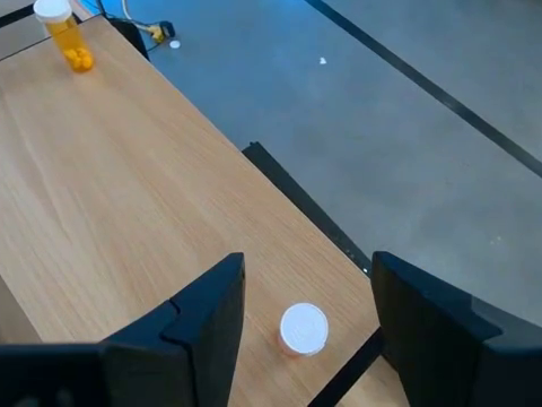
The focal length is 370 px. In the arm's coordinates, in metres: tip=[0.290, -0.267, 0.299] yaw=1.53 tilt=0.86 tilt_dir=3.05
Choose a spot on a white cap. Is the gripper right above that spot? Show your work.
White cap: pixel (303, 326)
Where the gripper would land: (288, 327)
Gap right in the image ~ 0.008 m
Gap up in the image ~ 0.001 m
Image right, in the arm's axes = (cos(yaw), sin(yaw)) = (cos(1.53), sin(1.53)) = (0.041, 0.999)
Image up, in the arm's axes = (-sin(yaw), cos(yaw)) = (-0.999, 0.041)
Move = gap right * image right + gap up * image up = 0.008 * (0.041, 0.999) + 0.001 * (-0.999, 0.041) = (-0.001, 0.008) m
Target = tip + move = (0.290, -0.267) + (-0.001, 0.008) = (0.289, -0.259) m
Length of the move = sqrt((-0.001)**2 + 0.008**2) = 0.008 m
Lined up (within 0.02 m)? 0.008 < 0.02, so yes
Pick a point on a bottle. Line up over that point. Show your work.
Bottle: pixel (80, 57)
Where the gripper would land: (288, 327)
Gap right in the image ~ -0.181 m
Gap up in the image ~ 0.232 m
Image right, in the arm's axes = (cos(yaw), sin(yaw)) = (cos(1.53), sin(1.53)) = (0.041, 0.999)
Image up, in the arm's axes = (-sin(yaw), cos(yaw)) = (-0.999, 0.041)
Move = gap right * image right + gap up * image up = -0.181 * (0.041, 0.999) + 0.232 * (-0.999, 0.041) = (-0.239, -0.171) m
Target = tip + move = (0.290, -0.267) + (-0.239, -0.171) = (0.051, -0.438) m
Length of the move = sqrt((-0.239)**2 + (-0.171)**2) = 0.294 m
Lined up before the move (within 0.02 m)? 0.294 >= 0.02, so no
